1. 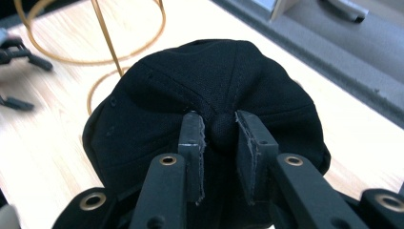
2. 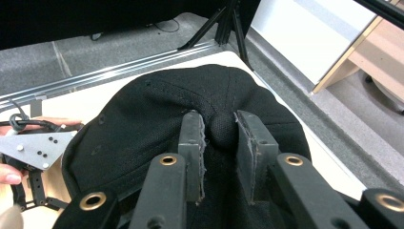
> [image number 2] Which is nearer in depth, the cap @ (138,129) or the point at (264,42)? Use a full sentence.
Between the cap @ (138,129) and the point at (264,42), the one closer to the camera is the cap @ (138,129).
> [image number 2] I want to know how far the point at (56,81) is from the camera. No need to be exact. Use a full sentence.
The camera is separated from the point at (56,81) by 120 cm.
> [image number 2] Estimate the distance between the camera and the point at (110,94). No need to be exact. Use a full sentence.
The point at (110,94) lies at roughly 49 cm from the camera.
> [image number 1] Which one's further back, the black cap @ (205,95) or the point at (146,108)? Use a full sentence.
For the black cap @ (205,95) versus the point at (146,108), the deeper object is the point at (146,108).
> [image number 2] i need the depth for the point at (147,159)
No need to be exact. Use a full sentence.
The picture puts the point at (147,159) at a depth of 12 cm.
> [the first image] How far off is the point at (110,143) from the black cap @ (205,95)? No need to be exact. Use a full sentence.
The actual distance between the black cap @ (205,95) and the point at (110,143) is close to 7 cm.
